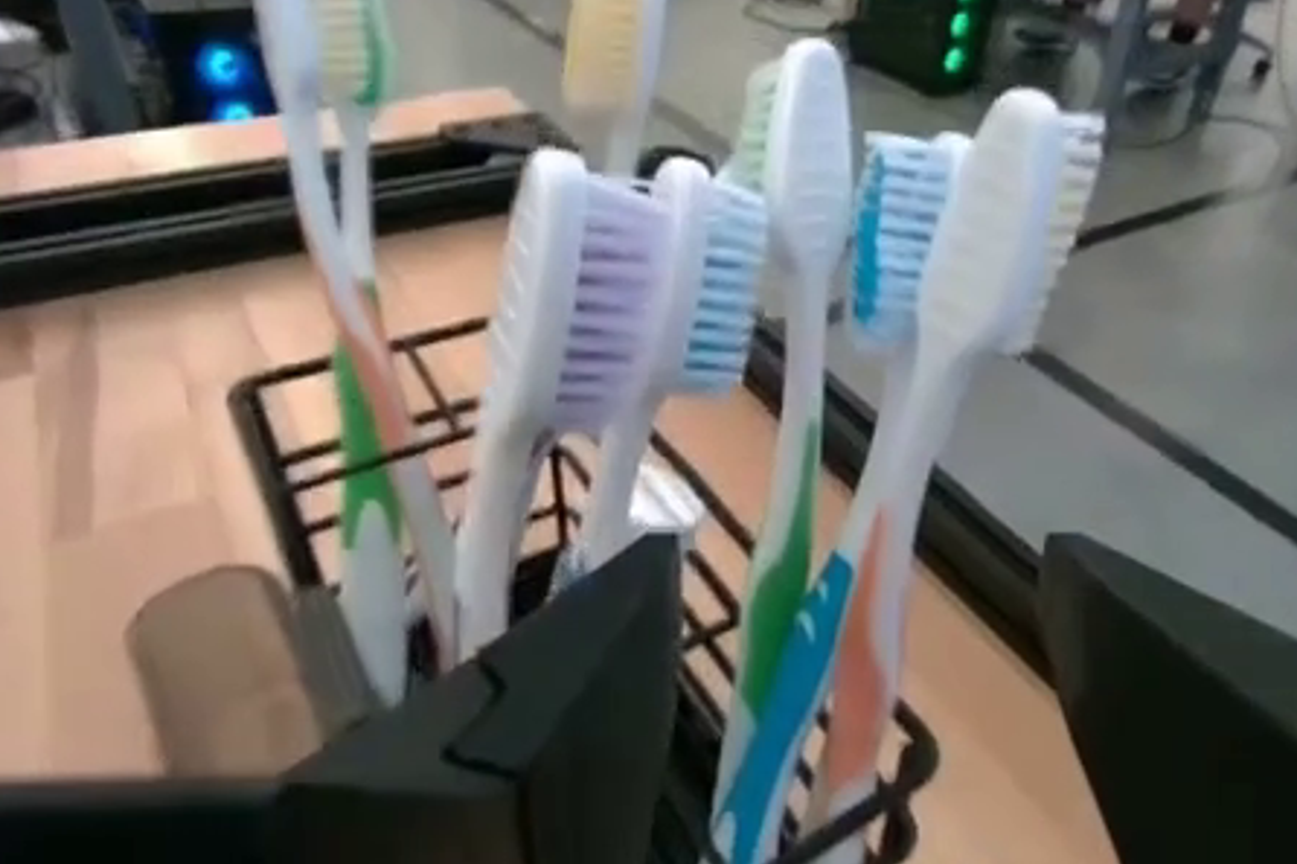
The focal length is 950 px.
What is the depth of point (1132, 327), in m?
2.096
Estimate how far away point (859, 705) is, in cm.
13.6
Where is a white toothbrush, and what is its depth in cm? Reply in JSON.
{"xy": [585, 251], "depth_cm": 9.6}
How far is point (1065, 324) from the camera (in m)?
2.083
